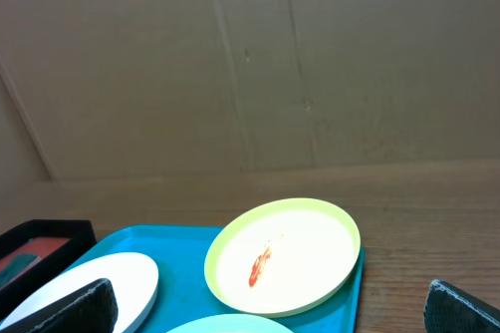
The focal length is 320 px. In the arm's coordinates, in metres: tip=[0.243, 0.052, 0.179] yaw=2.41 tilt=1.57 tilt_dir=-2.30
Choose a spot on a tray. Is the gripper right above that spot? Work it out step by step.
Tray: at (168, 244)
Going straight down, the gripper lands: below the image
Error right in the image ≈ -0.198 m
Error up in the image ≈ 0.334 m
Image right, in the arm's axes = (cos(yaw), sin(yaw)) = (cos(2.41), sin(2.41)) = (-0.744, 0.668)
Image up, in the arm's axes = (-sin(yaw), cos(yaw)) = (-0.668, -0.744)
Move = error right × image right + error up × image up = -0.198 × (-0.744, 0.668) + 0.334 × (-0.668, -0.744) = (-0.076, -0.381) m
Target = tip + move = (0.243, 0.052) + (-0.076, -0.381) = (0.167, -0.329) m
Length of the move = √((-0.076)² + (-0.381)²) = 0.389 m
Lined up (within 0.02 m)? 0.389 ≥ 0.02, so no
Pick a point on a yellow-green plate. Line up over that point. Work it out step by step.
Yellow-green plate: at (287, 253)
Going straight down, the gripper lands: below the image
Error right in the image ≈ -0.015 m
Error up in the image ≈ 0.251 m
Image right, in the arm's axes = (cos(yaw), sin(yaw)) = (cos(2.41), sin(2.41)) = (-0.744, 0.668)
Image up, in the arm's axes = (-sin(yaw), cos(yaw)) = (-0.668, -0.744)
Move = error right × image right + error up × image up = -0.015 × (-0.744, 0.668) + 0.251 × (-0.668, -0.744) = (-0.157, -0.197) m
Target = tip + move = (0.243, 0.052) + (-0.157, -0.197) = (0.086, -0.145) m
Length of the move = √((-0.157)² + (-0.197)²) = 0.252 m
Lined up to begin with (within 0.02 m)? 0.252 ≥ 0.02, so no
